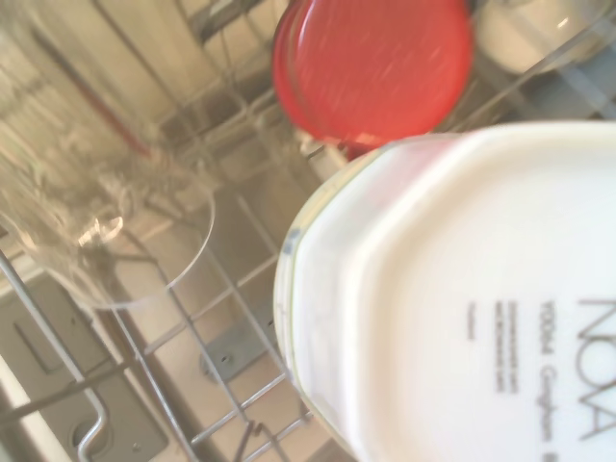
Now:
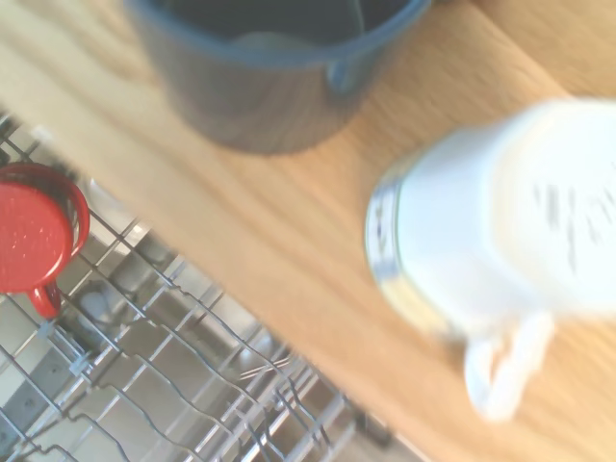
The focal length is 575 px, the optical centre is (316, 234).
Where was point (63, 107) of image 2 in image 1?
out of view
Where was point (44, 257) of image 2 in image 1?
[423, 98]
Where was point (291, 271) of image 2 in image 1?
out of view
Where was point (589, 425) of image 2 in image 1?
out of view
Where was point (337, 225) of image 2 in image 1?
out of view
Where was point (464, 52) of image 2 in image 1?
out of view
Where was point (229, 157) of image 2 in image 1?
out of view
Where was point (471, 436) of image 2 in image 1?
out of view
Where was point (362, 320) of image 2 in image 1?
out of view
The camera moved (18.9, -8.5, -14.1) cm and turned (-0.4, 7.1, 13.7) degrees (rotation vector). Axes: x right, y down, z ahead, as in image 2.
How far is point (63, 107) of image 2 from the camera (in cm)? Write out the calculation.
Match in image 1: out of view, so can't triangulate
Estimated depth ≈ 21.1 cm
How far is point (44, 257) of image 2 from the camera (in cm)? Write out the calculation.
Match in image 1: (423, 98)
Lens distortion: small
With the camera's turn undone = (423, 98) rotated by (0.4, -7.1, -13.7) degrees = (316, 83)
Shift in x = 316 - 44 = 272 px
Pixels from centre = 316 - 316 = 0 px
Depth = (focal length · move right - pixels from centre · move ahead) / shift = (575 · 18.9 - 0 · (-14.1)) / 272 = (10867.5 - 0) / 272 = 10867.5 / 272 = 40.0 cm
